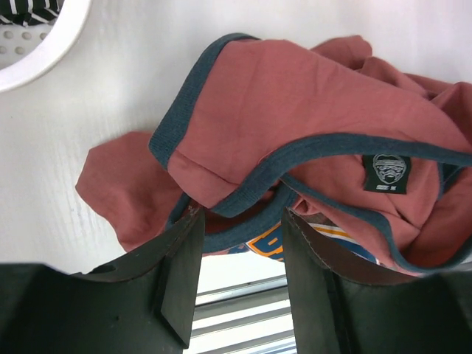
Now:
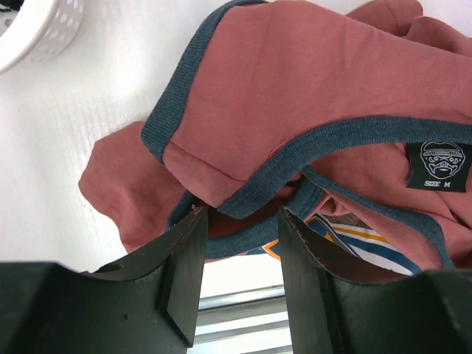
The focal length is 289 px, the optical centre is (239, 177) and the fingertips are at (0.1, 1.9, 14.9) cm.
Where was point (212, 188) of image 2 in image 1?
[209, 191]
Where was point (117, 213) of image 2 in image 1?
[115, 215]
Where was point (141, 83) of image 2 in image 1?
[134, 98]
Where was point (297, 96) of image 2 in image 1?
[280, 115]
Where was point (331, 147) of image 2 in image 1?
[306, 157]
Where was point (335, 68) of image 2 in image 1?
[310, 94]
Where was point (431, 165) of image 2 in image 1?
[381, 173]
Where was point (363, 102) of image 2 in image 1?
[330, 121]
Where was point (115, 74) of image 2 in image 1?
[110, 87]
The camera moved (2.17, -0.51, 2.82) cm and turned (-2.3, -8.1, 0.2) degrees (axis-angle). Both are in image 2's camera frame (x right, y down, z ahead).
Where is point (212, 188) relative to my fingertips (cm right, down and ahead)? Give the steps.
Match in image 1: (209, 191)
Lens distortion: small
Corrected for the turn = (209, 191) rotated by (2.3, 8.1, -0.2) degrees = (250, 179)
Parallax in x = 250 - 212 = 38 px
Pixels from centre = 250 - 239 = 11 px
Depth = (focal length × move right - pixels from centre × move ahead) / parallax = (289 × 2.17 - 11 × 2.82) / 38 = (627.13 - 31.02) / 38 = 596.11 / 38 = 15.7 cm
Right of the camera = (x - centre x) × depth / focal length = (212 - 239) × 15.7 / 289 = -1.5 cm
Down from the camera = (y - centre y) × depth / focal length = (188 - 177) × 15.7 / 289 = 0.6 cm
Offset = (right, down, depth) - fingertips = (-1.5, 0.6, 15.7) - (0.1, 1.9, 14.9) = (-1.6, -1.3, 0.8) cm
Would the fingertips close on that exact spot? maybe
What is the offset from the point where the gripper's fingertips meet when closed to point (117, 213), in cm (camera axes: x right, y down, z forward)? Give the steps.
Match in image 1: (115, 215)
Lens distortion: small
Corrected for the turn = (115, 215) rotated by (2.3, 8.1, -0.2) degrees = (161, 202)
Parallax in x = 161 - 117 = 44 px
Pixels from centre = 161 - 239 = -78 px
Depth = (focal length × move right - pixels from centre × move ahead) / parallax = (289 × 2.17 - (-78) × 2.82) / 44 = (627.13 - (-219.96)) / 44 = 847.09 / 44 = 19.3 cm
Right of the camera = (x - centre x) × depth / focal length = (117 - 239) × 19.3 / 289 = -8.1 cm
Down from the camera = (y - centre y) × depth / focal length = (213 - 177) × 19.3 / 289 = 2.4 cm
Offset = (right, down, depth) - fingertips = (-8.1, 2.4, 19.3) - (0.1, 1.9, 14.9) = (-8.2, 0.5, 4.4) cm
Would the fingertips close on that exact spot? no
